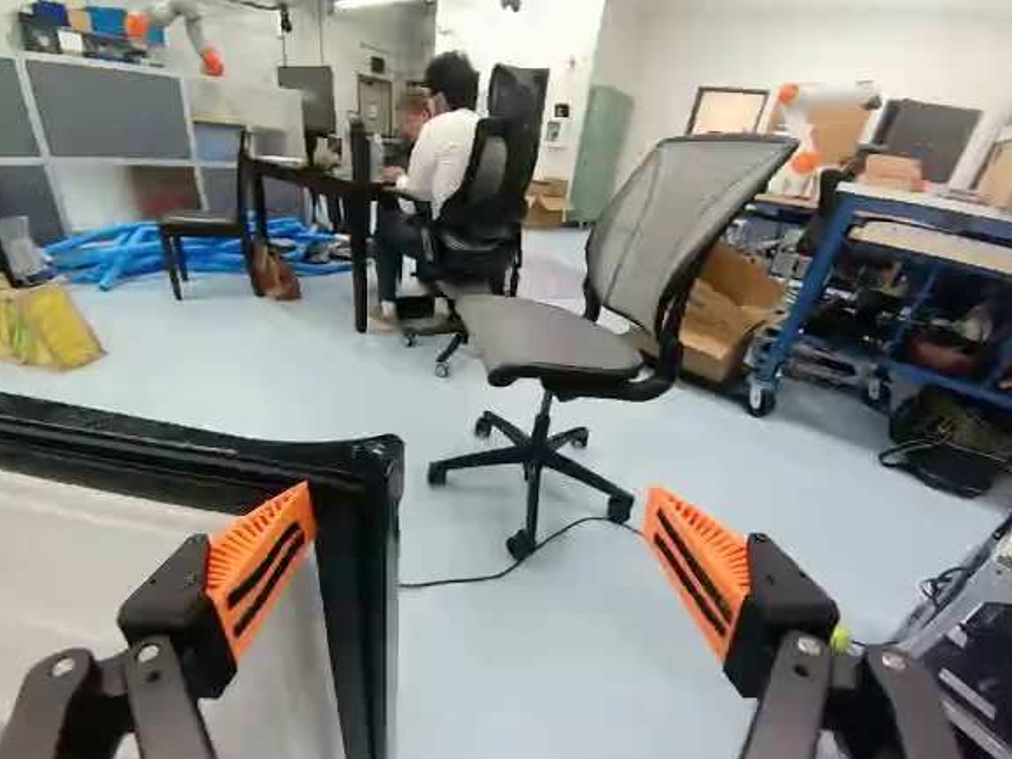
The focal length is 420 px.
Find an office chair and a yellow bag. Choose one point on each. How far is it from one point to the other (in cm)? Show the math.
Office chair: at (567, 347), depth ≈ 104.1 cm
Yellow bag: at (46, 324), depth ≈ 164.2 cm
Difference in the image plane ≈ 197.7 cm
Depth difference = 164.2 − 104.1 = 60.1 cm
Total distance = √(difference in the image plane² + depth difference²) = √(197.7² + 60.1²) = 206.6 cm
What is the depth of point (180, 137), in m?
2.963
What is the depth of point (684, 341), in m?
2.203
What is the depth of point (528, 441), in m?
1.336
